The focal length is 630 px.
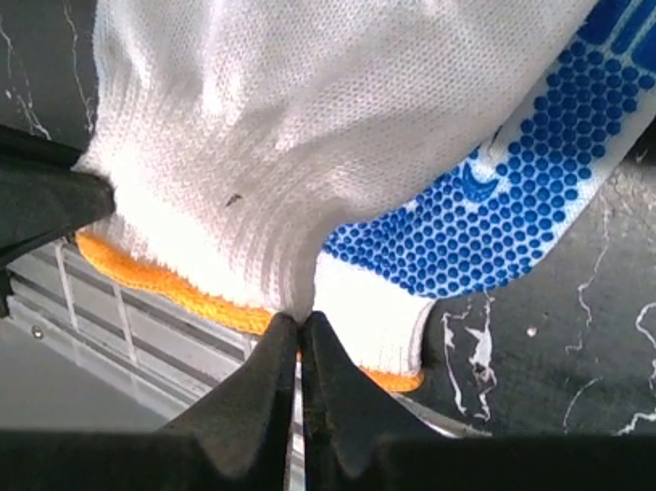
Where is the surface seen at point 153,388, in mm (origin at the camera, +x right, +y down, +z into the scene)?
(-99, 82, 357)

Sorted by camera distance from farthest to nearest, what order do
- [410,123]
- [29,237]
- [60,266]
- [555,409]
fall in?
[60,266]
[555,409]
[29,237]
[410,123]

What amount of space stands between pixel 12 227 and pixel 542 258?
5.90 inches

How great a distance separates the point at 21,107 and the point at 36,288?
13.2 cm

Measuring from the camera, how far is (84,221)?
0.579ft

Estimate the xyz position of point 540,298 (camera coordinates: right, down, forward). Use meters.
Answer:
(0.066, 0.017, 0.198)

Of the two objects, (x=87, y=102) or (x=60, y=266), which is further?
(x=60, y=266)

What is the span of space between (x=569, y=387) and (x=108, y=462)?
0.199 meters

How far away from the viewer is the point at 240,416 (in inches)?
3.36

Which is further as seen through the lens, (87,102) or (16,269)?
(16,269)

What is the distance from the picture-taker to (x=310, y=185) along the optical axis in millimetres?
143

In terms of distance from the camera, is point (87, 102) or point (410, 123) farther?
point (87, 102)

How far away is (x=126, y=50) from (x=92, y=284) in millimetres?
215

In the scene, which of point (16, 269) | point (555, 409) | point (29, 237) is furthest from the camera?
point (16, 269)

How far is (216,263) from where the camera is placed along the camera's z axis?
0.147 m

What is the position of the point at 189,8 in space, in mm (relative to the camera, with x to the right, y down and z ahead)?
(-38, -64, 170)

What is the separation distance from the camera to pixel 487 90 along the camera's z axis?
5.58 inches

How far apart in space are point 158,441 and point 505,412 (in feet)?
0.698

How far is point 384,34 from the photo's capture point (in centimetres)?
15.0

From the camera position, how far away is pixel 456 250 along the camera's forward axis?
0.636ft

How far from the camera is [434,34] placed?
0.143 metres

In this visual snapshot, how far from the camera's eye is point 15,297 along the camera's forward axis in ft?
1.367

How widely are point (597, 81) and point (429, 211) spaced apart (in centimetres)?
6.0
